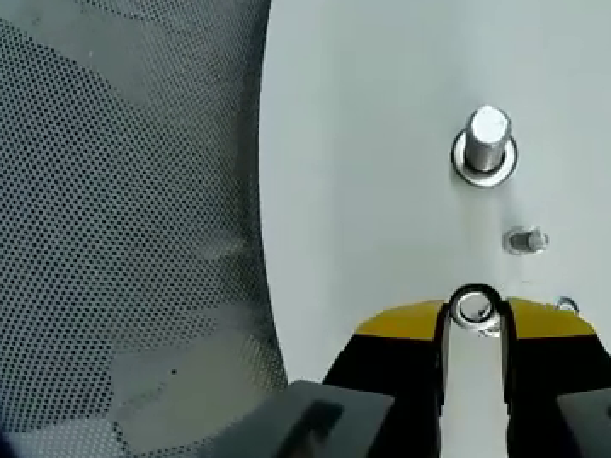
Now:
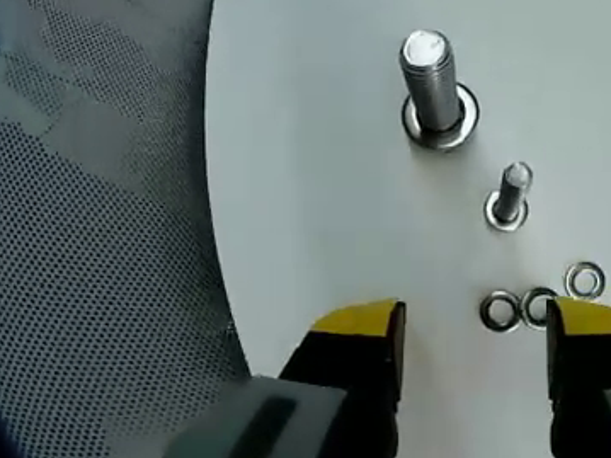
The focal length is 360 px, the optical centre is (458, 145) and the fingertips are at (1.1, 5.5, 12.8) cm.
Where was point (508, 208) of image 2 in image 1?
[523, 249]
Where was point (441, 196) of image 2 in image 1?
[469, 222]
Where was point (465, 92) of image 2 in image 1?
[510, 143]
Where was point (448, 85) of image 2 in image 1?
[499, 149]
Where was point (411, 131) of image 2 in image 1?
[454, 163]
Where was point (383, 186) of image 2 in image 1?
[421, 202]
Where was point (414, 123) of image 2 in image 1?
[460, 157]
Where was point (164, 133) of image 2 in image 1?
[215, 82]
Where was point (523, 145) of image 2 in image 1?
[546, 184]
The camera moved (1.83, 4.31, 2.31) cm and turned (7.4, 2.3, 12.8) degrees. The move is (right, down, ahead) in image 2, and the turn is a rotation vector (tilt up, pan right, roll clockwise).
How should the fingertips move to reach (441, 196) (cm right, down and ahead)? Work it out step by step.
Same point in image 1: (469, 222)
Lens distortion: small
Without the rotation = (469, 222) rotated by (-7.4, -2.3, -12.8) degrees = (477, 269)
Shift in y = 269 − 196 = 73 px
Pixels from centre = 269 − 145 = 124 px
Depth = (focal length × move down − pixels from centre × move ahead) / shift = (360 × 4.31 − 124 × 2.31) / 73 = (1551.6 − 286.44) / 73 = 1265.16 / 73 = 17.3 cm
Right of the camera = (x − centre x) × depth / focal length = (441 − 458) × 17.3 / 360 = -0.8 cm
Down from the camera = (y − centre y) × depth / focal length = (196 − 145) × 17.3 / 360 = 2.5 cm
Offset = (right, down, depth) − fingertips = (-0.8, 2.5, 17.3) − (1.1, 5.5, 12.8) = (-1.9, -3.0, 4.5) cm
Would closing now pinch that exact spot? no
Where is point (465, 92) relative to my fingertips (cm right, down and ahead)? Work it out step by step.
Same point in image 1: (510, 143)
Lens distortion: small
Without the rotation = (510, 143) rotated by (-7.4, -2.3, -12.8) degrees = (499, 179)
Shift in y = 179 − 92 = 87 px
Pixels from centre = 179 − 145 = 34 px
Depth = (focal length × move down − pixels from centre × move ahead) / shift = (360 × 4.31 − 34 × 2.31) / 87 = (1551.6 − 78.54) / 87 = 1473.06 / 87 = 16.9 cm
Right of the camera = (x − centre x) × depth / focal length = (465 − 458) × 16.9 / 360 = 0.3 cm
Down from the camera = (y − centre y) × depth / focal length = (92 − 145) × 16.9 / 360 = -2.5 cm
Offset = (right, down, depth) − fingertips = (0.3, -2.5, 16.9) − (1.1, 5.5, 12.8) = (-0.8, -8.0, 4.1) cm
Would closing now pinch that exact spot? no
